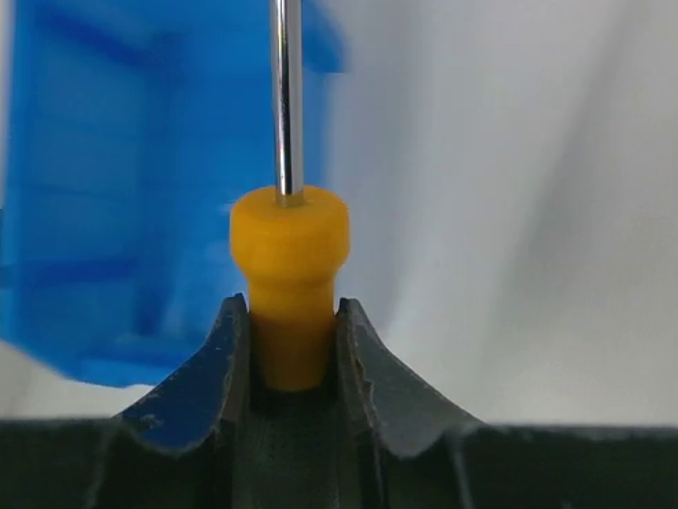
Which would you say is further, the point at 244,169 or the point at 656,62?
the point at 244,169

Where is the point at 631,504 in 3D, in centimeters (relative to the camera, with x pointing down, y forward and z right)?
(1.3, 3.3, 1.6)

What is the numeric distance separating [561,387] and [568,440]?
0.33 m

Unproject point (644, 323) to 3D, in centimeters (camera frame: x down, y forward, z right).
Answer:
(3.8, 33.3, 16.6)

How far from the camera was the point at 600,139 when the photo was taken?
336 millimetres

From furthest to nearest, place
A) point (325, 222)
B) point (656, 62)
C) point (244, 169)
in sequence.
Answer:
1. point (244, 169)
2. point (656, 62)
3. point (325, 222)

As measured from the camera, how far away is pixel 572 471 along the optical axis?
0.03 metres

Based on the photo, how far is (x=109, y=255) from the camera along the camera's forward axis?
370 mm

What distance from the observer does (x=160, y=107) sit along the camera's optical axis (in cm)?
39.3

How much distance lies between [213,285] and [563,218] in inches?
8.55

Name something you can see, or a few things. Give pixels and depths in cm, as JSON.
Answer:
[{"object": "screwdriver", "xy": [288, 263], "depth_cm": 11.3}]

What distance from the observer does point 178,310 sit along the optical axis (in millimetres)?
392

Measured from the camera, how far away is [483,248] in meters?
0.35

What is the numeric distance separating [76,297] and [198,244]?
8.4cm

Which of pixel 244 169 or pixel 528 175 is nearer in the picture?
pixel 528 175

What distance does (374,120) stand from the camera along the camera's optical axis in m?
0.36

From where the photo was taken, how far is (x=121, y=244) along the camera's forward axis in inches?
15.00

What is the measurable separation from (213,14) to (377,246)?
17.6 cm
